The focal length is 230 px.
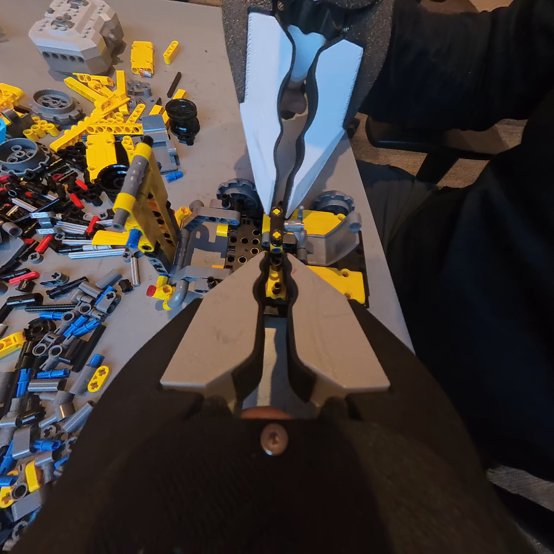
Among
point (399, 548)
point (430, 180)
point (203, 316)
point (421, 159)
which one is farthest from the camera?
point (421, 159)

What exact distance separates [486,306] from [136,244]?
0.873 feet

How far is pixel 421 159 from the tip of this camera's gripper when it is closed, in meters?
1.573

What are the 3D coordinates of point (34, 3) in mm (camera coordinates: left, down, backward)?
(322, -363, -308)

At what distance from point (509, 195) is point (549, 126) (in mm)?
53

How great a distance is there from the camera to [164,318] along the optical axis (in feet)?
0.566

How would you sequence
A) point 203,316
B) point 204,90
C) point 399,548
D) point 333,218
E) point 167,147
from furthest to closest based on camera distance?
point 204,90 > point 167,147 > point 333,218 > point 203,316 > point 399,548

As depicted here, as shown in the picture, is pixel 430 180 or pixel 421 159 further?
pixel 421 159

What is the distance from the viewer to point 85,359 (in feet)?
0.503

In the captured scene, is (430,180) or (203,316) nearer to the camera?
(203,316)

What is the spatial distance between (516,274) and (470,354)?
78 mm

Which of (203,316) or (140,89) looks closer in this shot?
(203,316)

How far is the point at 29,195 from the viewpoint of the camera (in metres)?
0.191

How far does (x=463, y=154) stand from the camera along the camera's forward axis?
36.8 cm

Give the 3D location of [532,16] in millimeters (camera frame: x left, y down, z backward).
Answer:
(-225, -230, -205)

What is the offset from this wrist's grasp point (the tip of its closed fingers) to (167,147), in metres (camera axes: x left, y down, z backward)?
(0.104, -0.109, -0.070)

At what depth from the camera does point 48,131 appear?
0.221 m

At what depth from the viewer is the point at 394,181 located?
1.222 feet

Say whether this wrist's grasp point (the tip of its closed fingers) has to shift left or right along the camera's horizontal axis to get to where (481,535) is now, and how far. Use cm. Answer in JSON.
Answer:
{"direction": "right", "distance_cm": 3.4}

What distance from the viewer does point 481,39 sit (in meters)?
0.227

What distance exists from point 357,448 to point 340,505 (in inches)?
0.40

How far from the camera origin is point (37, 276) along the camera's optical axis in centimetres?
17.1

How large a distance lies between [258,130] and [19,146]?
22.5 cm

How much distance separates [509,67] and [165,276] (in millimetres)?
374

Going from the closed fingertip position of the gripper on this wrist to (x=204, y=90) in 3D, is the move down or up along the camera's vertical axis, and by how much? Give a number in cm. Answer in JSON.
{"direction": "up", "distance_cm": 21.2}

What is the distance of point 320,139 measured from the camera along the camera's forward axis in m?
0.140

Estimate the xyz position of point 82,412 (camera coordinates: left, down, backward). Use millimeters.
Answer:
(115, 81, -138)
